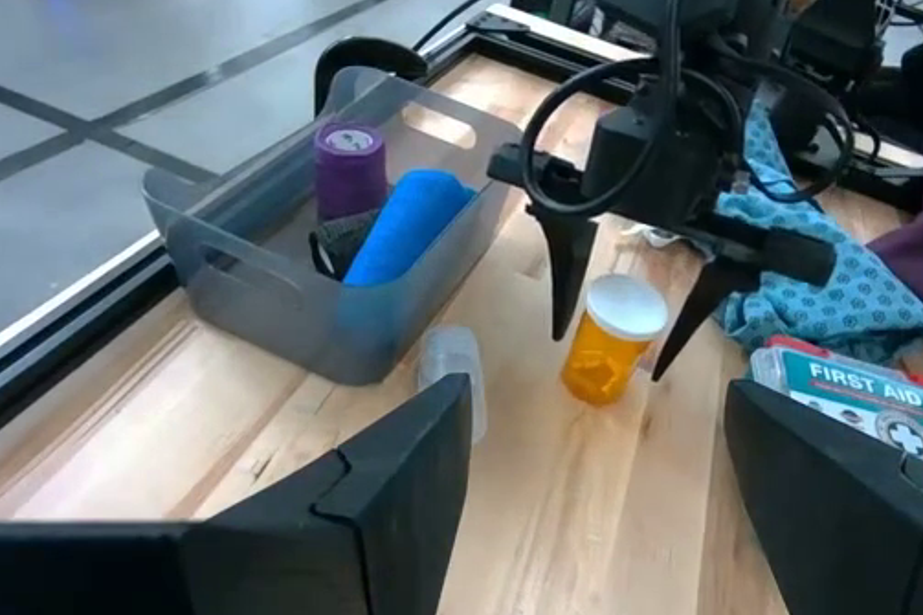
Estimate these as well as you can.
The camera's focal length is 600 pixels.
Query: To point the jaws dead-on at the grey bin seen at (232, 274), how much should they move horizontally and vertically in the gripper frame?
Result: Left by 0.161 meters, down by 0.025 meters
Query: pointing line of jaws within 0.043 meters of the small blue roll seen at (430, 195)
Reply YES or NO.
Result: NO
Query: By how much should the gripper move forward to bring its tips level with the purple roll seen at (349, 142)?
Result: 0.302 meters
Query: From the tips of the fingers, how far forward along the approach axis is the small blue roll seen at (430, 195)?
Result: 0.237 meters
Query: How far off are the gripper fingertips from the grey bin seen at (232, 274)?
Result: 0.238 meters
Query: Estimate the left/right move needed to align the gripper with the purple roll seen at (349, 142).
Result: Left by 0.139 meters
